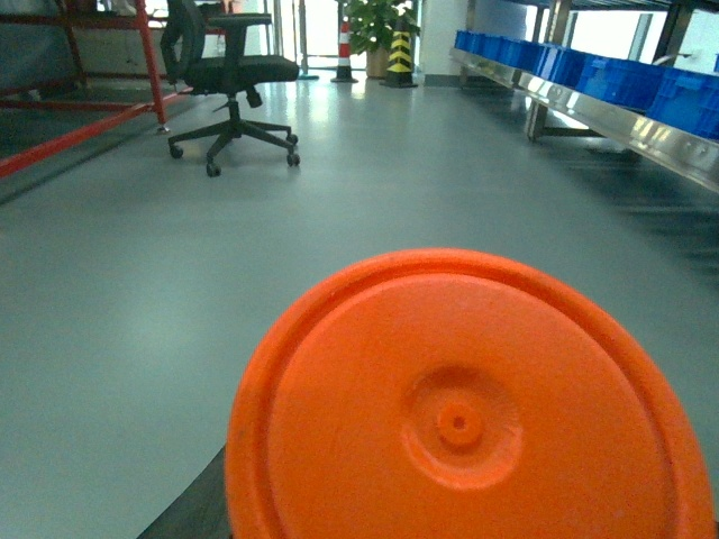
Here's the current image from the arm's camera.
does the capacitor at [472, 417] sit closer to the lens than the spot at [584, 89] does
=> yes
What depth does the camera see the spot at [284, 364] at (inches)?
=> 3.3 in
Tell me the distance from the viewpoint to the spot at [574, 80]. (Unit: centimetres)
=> 197.3 cm
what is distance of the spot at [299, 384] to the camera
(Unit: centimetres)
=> 8.4 cm
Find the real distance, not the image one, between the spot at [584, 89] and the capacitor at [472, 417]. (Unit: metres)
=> 2.071 m
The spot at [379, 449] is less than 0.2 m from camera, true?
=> yes
